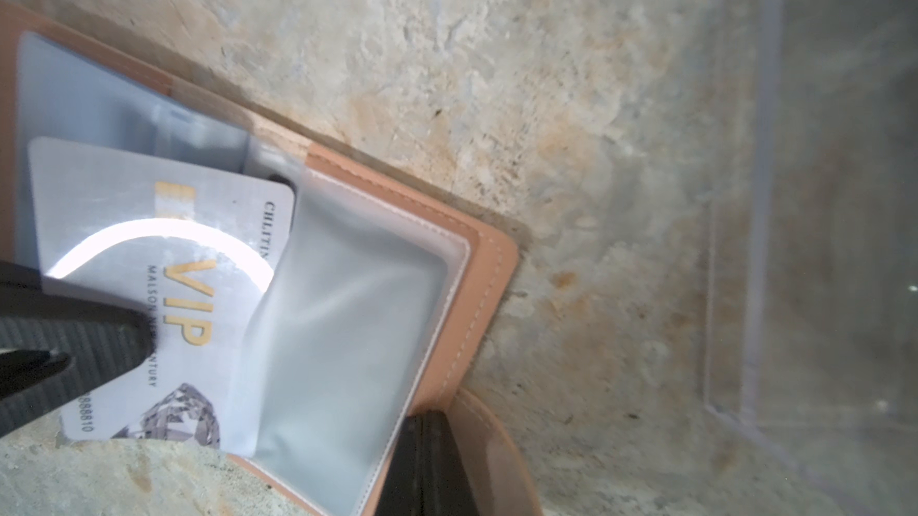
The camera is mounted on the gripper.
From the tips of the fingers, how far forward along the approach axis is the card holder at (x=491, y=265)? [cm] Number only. 1.3
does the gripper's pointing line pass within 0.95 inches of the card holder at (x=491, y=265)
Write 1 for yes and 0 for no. 0
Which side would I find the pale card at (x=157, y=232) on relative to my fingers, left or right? left
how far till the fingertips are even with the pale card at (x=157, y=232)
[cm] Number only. 1.9
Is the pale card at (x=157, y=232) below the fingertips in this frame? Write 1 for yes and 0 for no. 0
